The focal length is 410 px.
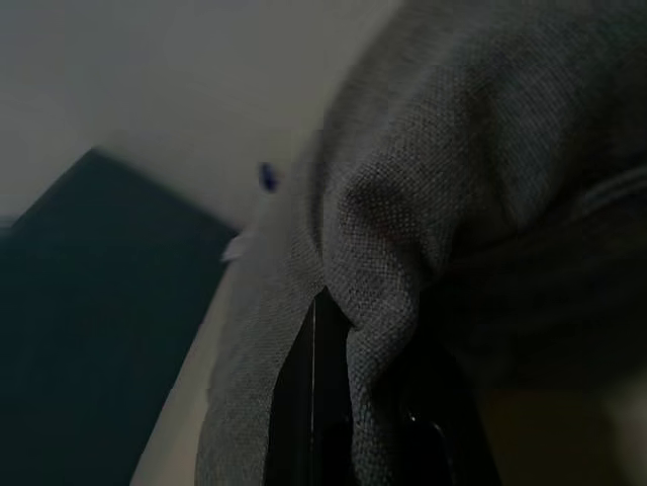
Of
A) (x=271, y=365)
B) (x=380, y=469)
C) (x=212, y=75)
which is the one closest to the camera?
(x=380, y=469)

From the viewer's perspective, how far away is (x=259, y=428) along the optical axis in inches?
4.20

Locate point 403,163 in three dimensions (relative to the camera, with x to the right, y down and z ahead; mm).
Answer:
(15, -14, 77)

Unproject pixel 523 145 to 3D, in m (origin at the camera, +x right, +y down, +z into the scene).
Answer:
(0.035, -0.016, 0.071)

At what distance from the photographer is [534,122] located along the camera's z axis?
0.232 feet

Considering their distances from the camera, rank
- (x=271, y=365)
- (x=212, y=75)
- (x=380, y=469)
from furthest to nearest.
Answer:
(x=212, y=75) → (x=271, y=365) → (x=380, y=469)

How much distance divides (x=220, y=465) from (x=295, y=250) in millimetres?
64

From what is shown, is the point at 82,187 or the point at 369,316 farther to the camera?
the point at 82,187

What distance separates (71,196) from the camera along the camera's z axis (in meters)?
0.92

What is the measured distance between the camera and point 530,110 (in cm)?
7.0

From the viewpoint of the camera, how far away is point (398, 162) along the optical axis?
0.252 ft

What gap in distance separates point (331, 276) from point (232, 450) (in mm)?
66

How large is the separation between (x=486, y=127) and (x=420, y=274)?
0.03 m

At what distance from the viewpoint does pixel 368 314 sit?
2.83 inches

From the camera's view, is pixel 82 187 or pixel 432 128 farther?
pixel 82 187

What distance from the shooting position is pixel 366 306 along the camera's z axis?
7.3 centimetres

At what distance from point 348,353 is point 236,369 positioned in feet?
0.24

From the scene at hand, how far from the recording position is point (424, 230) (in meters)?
0.07

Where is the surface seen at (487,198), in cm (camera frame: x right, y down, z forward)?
(2.9, -0.6, 7.2)

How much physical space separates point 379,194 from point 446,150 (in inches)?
0.58

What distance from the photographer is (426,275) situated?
7.5cm

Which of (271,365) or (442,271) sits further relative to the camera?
(271,365)

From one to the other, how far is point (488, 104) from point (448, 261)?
29 millimetres
